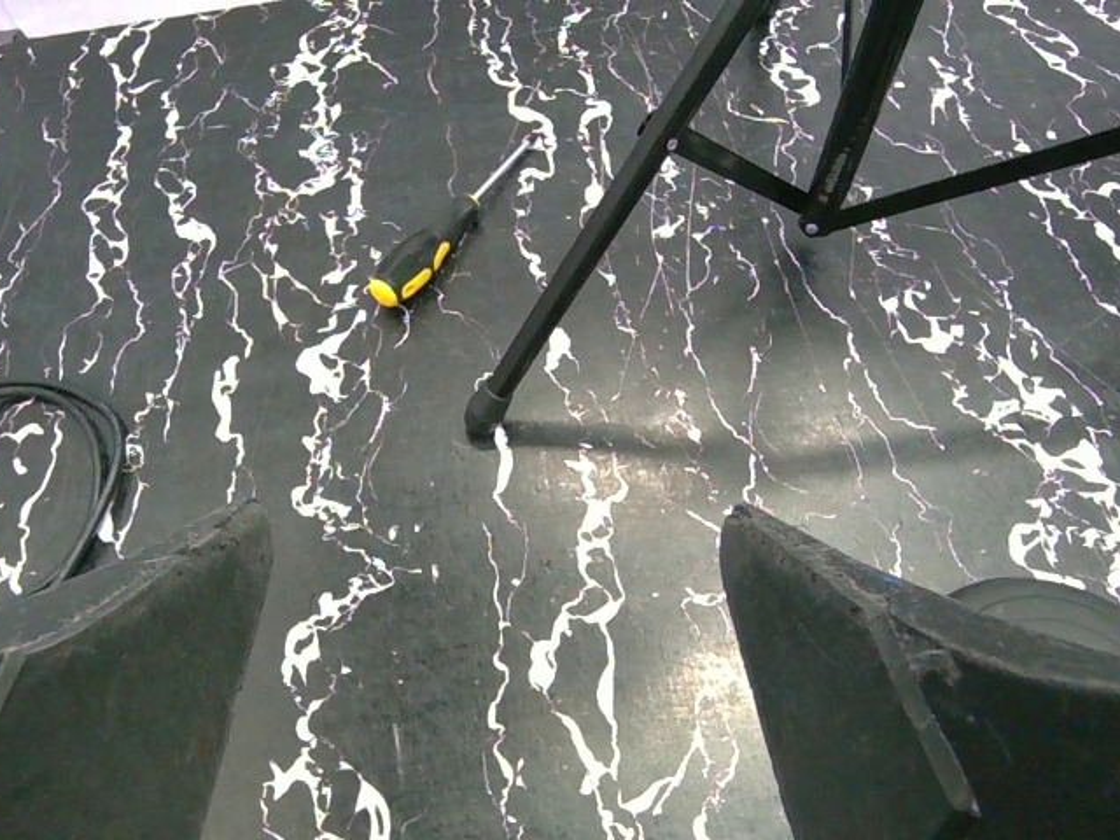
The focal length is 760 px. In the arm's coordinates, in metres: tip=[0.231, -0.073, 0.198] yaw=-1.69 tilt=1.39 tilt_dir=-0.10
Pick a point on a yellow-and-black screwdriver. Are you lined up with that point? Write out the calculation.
Yellow-and-black screwdriver: pixel (408, 266)
Where the gripper would land if lowered vertically: (538, 693)
Error right in the image ≈ -0.064 m
Error up in the image ≈ 0.215 m
Image right, in the arm's axes = (cos(yaw), sin(yaw)) = (cos(-1.69), sin(-1.69)) = (-0.119, -0.993)
Image up, in the arm's axes = (-sin(yaw), cos(yaw)) = (0.993, -0.119)
Move = error right * image right + error up * image up = -0.064 * (-0.119, -0.993) + 0.215 * (0.993, -0.119) = (0.221, 0.038) m
New position = tip + move = (0.231, -0.073) + (0.221, 0.038) = (0.452, -0.035) m
Distance to move = sqrt(0.221^2 + 0.038^2) = 0.224 m
Lined up (within 0.02 m)? 0.224 >= 0.02, so no
